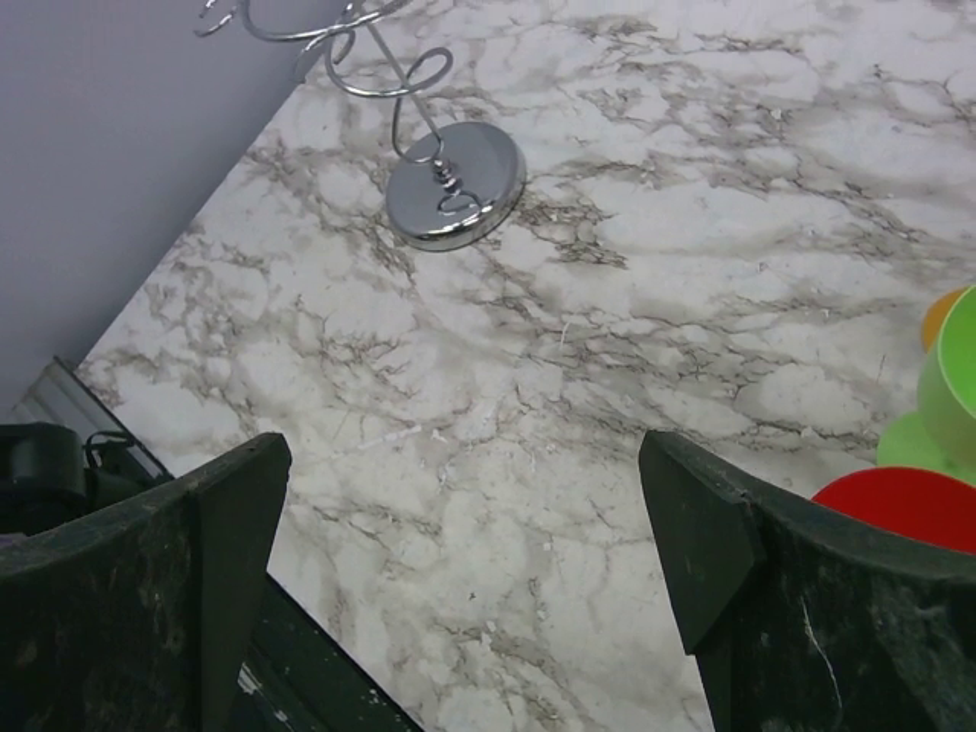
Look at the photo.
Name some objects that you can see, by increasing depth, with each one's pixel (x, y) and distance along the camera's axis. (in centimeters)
red cup: [938, 510], 21.9 cm
green cup: [906, 443], 37.1 cm
orange cup: [935, 316], 39.3 cm
silver metal mug holder: [458, 183], 57.7 cm

